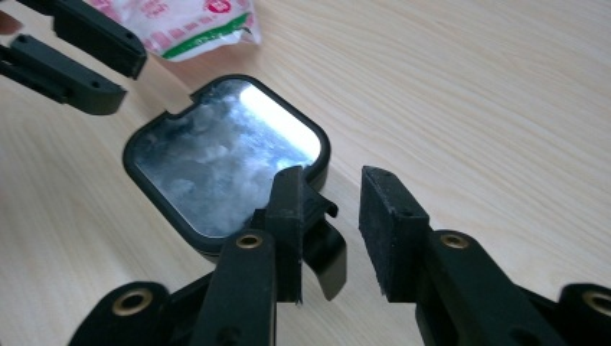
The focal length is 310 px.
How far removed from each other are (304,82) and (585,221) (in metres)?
0.234

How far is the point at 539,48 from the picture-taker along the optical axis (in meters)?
0.305

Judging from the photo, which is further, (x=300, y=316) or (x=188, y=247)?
(x=188, y=247)

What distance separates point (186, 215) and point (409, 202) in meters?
0.086

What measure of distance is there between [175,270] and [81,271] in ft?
0.198

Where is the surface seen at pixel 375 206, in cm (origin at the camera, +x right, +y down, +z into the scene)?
(2.0, 1.0, 8.7)

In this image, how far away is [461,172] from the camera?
23.3 centimetres

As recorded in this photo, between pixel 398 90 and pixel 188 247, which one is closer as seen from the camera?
pixel 188 247

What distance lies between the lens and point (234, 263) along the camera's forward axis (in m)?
0.064

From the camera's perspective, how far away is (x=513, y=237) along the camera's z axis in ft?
0.678

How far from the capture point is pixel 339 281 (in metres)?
0.142

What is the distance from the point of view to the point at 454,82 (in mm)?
281

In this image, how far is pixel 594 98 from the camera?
0.270 meters

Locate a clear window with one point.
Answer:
[216,152]

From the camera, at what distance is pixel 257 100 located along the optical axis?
0.147m

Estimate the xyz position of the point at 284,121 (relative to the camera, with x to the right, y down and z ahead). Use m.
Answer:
(-0.009, -0.023, 0.142)

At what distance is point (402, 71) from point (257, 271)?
273mm

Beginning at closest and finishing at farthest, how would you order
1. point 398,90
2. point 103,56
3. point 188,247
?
point 103,56
point 188,247
point 398,90
